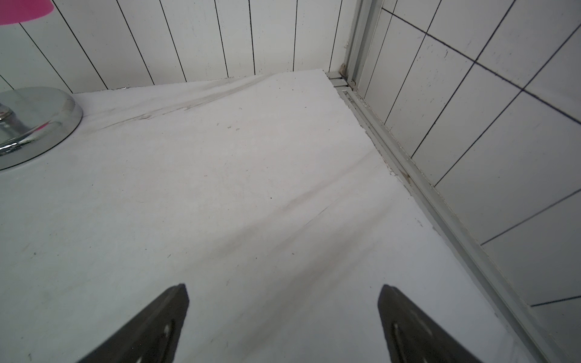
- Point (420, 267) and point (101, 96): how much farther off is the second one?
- 163 millimetres.
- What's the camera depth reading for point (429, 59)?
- 276 millimetres.
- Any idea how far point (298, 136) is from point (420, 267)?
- 198 millimetres.
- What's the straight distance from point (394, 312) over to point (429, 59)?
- 320 millimetres.
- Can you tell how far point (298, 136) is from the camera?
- 290 millimetres.
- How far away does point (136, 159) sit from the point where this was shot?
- 256 millimetres.
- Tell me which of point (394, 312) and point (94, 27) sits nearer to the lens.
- Point (394, 312).
